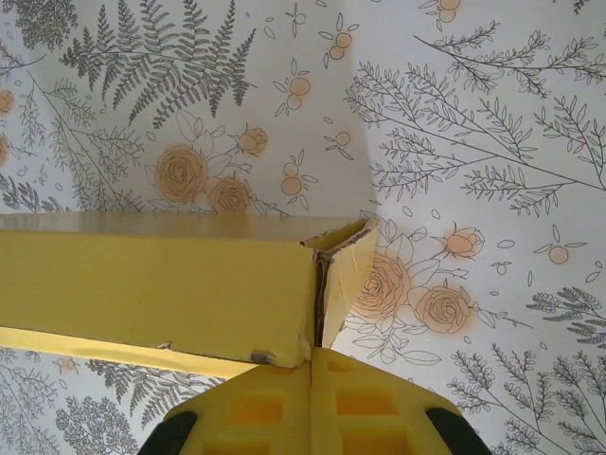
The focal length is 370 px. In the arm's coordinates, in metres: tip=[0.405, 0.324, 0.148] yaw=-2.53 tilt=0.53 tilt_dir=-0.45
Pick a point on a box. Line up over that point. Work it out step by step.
Box: pixel (204, 294)
Where the gripper would land: (368, 292)
Offset right in the image ≈ -0.024 m
Offset up in the image ≈ 0.020 m
Image right, in the arm's axes = (cos(yaw), sin(yaw)) = (cos(-2.53), sin(-2.53)) = (-0.819, -0.574)
Image up, in the arm's axes = (-sin(yaw), cos(yaw)) = (0.574, -0.819)
Move = offset right * image right + offset up * image up = -0.024 * (-0.819, -0.574) + 0.020 * (0.574, -0.819) = (0.031, -0.003) m
Target = tip + move = (0.405, 0.324) + (0.031, -0.003) = (0.436, 0.321) m
Distance to move = sqrt(0.031^2 + (-0.003)^2) = 0.031 m
Lined up to begin with (within 0.02 m)? 0.031 >= 0.02, so no
